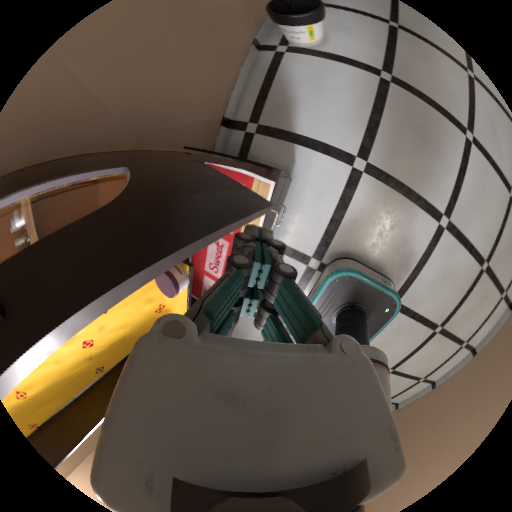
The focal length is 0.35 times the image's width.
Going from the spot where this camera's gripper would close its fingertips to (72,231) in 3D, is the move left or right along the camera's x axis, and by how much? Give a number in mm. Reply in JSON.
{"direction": "left", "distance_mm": 132}

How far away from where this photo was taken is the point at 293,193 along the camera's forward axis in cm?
84.8

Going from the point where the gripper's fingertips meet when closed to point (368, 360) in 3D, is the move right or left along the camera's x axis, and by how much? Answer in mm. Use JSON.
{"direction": "right", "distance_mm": 43}

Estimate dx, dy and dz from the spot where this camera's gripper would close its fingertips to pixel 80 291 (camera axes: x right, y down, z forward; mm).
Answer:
(-94, 17, -88)

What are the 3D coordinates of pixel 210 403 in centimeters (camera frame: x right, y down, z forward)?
(-1.0, 3.4, 3.0)

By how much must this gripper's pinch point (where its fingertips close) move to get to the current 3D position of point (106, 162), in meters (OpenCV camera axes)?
(-0.216, -0.139, 0.017)

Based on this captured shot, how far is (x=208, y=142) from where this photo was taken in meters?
0.758

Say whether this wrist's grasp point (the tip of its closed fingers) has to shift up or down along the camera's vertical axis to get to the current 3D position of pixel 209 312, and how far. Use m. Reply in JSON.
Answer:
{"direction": "down", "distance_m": 0.018}

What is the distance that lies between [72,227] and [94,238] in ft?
0.086

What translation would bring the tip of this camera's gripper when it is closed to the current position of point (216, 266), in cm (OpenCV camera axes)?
(-17.2, 4.4, 61.6)

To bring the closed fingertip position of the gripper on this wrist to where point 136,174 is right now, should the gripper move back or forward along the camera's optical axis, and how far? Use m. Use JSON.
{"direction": "forward", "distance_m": 0.030}

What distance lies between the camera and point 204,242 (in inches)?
6.31

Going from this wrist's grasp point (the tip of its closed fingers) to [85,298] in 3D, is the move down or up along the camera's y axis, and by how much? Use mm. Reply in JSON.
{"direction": "down", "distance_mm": 20}

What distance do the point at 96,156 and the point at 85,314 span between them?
0.881 ft

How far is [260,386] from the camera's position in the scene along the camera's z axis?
0.036 metres

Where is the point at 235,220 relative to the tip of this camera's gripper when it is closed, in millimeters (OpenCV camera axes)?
(-22, -44, 57)

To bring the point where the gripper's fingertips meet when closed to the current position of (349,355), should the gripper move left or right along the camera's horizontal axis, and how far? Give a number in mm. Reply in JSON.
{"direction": "right", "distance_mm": 36}

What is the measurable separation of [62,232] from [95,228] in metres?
0.029

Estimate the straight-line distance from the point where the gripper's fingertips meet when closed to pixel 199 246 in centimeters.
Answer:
5.1

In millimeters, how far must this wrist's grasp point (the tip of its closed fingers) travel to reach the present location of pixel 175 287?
417
